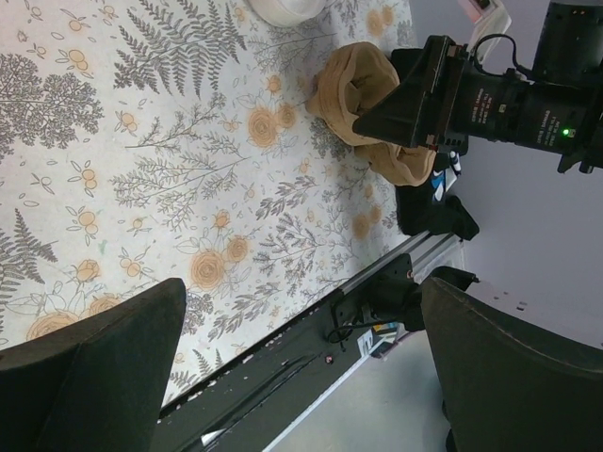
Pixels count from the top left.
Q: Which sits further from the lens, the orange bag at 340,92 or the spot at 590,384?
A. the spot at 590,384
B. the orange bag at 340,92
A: B
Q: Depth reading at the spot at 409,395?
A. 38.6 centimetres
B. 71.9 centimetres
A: B
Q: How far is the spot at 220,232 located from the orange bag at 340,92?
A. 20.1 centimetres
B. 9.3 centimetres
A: A
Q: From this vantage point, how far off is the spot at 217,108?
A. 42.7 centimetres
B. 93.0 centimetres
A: A
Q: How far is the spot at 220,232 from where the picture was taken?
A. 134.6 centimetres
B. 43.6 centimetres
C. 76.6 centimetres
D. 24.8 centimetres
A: B
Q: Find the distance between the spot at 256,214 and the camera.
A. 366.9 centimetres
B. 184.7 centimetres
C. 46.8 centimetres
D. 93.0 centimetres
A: C
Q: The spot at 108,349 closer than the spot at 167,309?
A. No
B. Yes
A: B
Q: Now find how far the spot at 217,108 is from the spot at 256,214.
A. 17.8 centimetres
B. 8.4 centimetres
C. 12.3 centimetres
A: C
